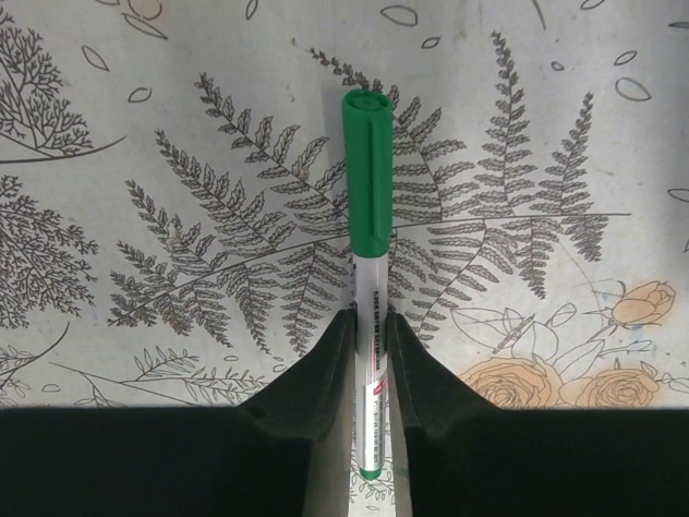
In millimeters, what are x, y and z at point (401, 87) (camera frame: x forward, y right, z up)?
(114, 14, 42)

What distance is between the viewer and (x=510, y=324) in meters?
0.147

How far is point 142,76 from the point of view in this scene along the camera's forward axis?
119 millimetres

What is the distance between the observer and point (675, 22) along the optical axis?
0.101m

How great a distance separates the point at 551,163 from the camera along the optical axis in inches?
4.73

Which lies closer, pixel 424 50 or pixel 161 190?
pixel 424 50

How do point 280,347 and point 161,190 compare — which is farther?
point 280,347

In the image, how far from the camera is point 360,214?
12.7 centimetres

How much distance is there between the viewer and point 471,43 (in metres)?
0.108

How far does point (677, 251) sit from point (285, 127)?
0.117 meters

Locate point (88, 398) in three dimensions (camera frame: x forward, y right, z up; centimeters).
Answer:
(18.0, -9.5, -5.2)

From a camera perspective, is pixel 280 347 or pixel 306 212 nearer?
pixel 306 212

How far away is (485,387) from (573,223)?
6.7 centimetres

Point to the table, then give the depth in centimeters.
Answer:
[81, 159], 13.2 centimeters

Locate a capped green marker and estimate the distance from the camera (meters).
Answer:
[370,170], 0.119 meters

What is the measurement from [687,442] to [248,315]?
0.135 metres

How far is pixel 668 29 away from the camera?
10.2 cm

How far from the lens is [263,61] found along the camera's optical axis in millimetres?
114
